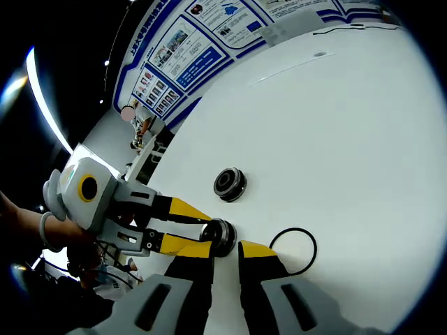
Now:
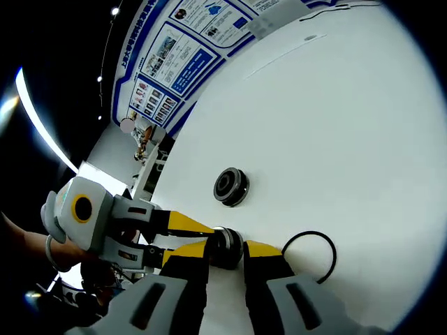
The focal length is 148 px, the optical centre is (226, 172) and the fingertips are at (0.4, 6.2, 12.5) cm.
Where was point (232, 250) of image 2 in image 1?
[226, 240]
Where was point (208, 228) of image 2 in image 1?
[206, 216]
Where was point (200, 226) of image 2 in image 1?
[199, 213]
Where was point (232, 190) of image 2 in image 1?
[231, 187]
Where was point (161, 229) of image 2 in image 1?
[162, 214]
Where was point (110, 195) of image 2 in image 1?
[113, 179]
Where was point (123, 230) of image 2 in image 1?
[121, 215]
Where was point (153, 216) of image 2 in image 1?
[155, 201]
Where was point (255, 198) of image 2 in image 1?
[251, 196]
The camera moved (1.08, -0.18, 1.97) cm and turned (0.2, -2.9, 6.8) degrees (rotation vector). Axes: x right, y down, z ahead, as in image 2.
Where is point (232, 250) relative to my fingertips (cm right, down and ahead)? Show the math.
In image 1: (226, 240)
Lens distortion: too large to triangulate
Depth by eye ≈ 11.8 cm
Right of the camera ≈ 0.5 cm
Down from the camera ≈ 6.9 cm
Offset = (right, down, depth) - fingertips = (0.5, 6.9, 11.8) - (0.4, 6.2, 12.5) = (0.1, 0.7, -0.7) cm
Between the fingers? yes
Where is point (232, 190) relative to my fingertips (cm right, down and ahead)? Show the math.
In image 1: (231, 187)
Lens distortion: small
Corrected for the turn = (231, 187) rotated by (-0.2, 2.9, -6.8) degrees = (240, 186)
Parallax in x = 240 - 232 = 8 px, too small to triangulate
Depth by eye ≈ 15.2 cm
Right of the camera = (x - centre x) × depth / focal length = (232 - 226) × 15.2 / 148 = 0.6 cm
Down from the camera = (y - centre y) × depth / focal length = (190 - 172) × 15.2 / 148 = 1.8 cm
Offset = (right, down, depth) - fingertips = (0.6, 1.8, 15.2) - (0.4, 6.2, 12.5) = (0.2, -4.4, 2.7) cm
Between the fingers? no
